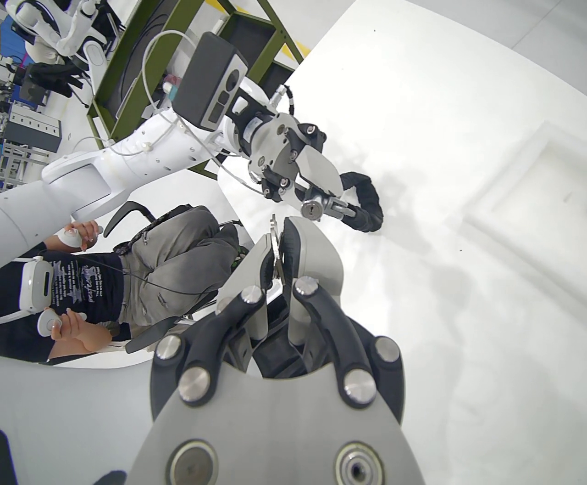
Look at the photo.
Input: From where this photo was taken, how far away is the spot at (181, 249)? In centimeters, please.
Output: 84.1 centimeters
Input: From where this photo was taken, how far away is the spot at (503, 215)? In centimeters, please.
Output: 30.5 centimeters
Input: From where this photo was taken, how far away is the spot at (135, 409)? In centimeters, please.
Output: 26.8 centimeters
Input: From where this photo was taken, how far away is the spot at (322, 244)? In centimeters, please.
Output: 9.1 centimeters
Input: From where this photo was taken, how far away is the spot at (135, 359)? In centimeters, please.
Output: 164.7 centimeters
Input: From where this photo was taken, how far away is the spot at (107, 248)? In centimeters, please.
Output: 211.3 centimeters
